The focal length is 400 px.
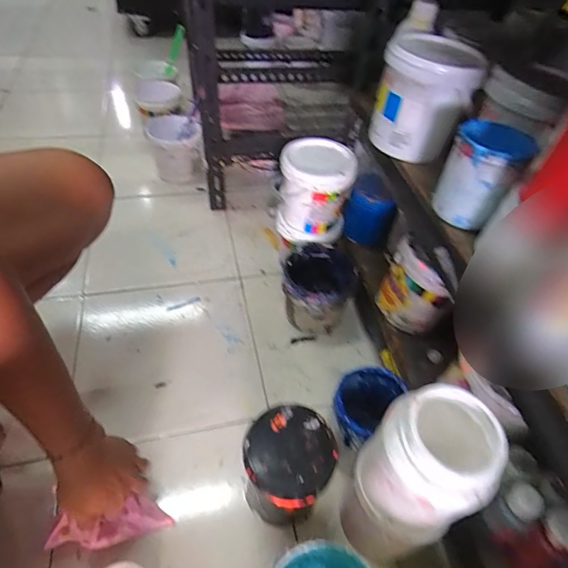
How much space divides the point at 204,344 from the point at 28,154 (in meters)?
0.382

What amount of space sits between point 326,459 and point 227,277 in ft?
1.444

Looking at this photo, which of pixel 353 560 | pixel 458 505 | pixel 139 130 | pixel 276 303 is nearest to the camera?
pixel 458 505

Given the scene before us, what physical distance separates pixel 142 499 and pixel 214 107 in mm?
700

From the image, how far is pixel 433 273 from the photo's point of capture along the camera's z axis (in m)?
0.547

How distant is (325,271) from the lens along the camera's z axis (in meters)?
0.734

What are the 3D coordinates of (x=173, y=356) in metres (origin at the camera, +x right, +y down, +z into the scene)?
(-0.189, 0.124, 0.683)

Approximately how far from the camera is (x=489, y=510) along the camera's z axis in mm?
408

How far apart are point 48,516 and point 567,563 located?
22.74 inches

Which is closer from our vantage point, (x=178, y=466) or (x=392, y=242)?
(x=178, y=466)

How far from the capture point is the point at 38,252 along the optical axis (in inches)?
17.76

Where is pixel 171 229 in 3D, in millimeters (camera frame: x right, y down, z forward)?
(-256, -125, 915)

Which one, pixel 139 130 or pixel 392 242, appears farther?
pixel 139 130

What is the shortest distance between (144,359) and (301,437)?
333 mm

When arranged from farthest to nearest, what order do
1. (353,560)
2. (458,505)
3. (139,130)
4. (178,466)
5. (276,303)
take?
(139,130) > (276,303) > (178,466) > (353,560) > (458,505)

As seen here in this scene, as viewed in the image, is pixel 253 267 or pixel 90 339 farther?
pixel 253 267

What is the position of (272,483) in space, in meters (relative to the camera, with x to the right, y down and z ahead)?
(-0.013, 0.219, 0.440)

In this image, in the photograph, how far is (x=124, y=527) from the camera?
50.4 cm

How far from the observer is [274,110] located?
1.232 m

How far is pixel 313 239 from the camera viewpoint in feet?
2.381

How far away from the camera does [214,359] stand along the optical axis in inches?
27.17

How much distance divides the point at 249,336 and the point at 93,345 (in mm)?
264

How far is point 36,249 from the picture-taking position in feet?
1.470
